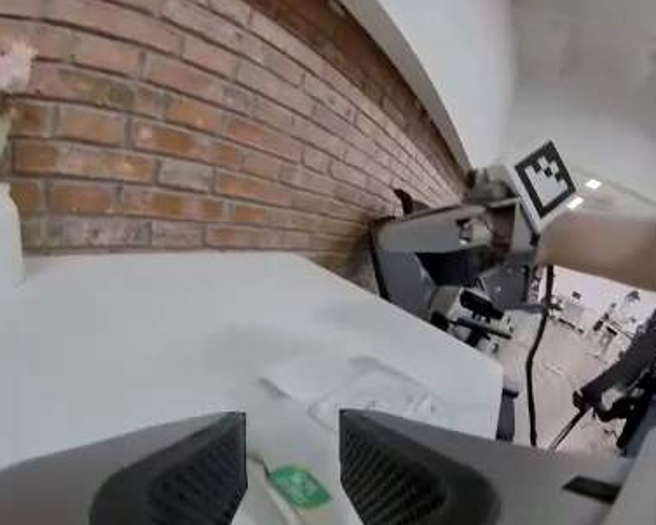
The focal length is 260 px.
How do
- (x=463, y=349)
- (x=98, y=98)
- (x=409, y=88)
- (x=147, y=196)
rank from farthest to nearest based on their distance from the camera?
(x=409, y=88) > (x=463, y=349) > (x=147, y=196) > (x=98, y=98)

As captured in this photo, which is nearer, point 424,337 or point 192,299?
point 192,299

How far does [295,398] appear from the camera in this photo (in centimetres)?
22.5

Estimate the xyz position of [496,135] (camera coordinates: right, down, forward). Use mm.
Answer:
(1375, -1030, 1887)

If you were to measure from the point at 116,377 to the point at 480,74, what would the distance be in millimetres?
1835

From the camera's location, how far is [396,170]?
112.1 centimetres

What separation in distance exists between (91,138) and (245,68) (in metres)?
0.333

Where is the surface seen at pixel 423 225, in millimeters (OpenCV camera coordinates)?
(88, -34, 241)

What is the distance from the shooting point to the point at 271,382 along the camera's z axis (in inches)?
9.80

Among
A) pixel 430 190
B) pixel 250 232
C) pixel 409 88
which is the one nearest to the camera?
pixel 250 232

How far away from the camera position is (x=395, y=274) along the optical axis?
97.2 cm

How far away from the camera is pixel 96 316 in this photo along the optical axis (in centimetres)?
23.4

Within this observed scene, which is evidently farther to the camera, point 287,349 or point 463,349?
point 463,349

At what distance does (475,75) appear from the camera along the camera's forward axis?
1141 millimetres

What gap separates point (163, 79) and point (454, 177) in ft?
6.367

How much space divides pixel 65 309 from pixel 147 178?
28.2 centimetres

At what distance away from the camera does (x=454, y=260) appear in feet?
0.955

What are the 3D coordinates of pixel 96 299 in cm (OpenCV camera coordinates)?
(-29.7, 4.5, 26.1)

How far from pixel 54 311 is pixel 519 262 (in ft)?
1.617

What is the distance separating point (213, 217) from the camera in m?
0.543

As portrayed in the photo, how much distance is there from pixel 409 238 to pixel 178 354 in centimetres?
26.2

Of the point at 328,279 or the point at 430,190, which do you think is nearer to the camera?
the point at 328,279

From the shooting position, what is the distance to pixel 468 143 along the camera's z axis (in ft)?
4.424
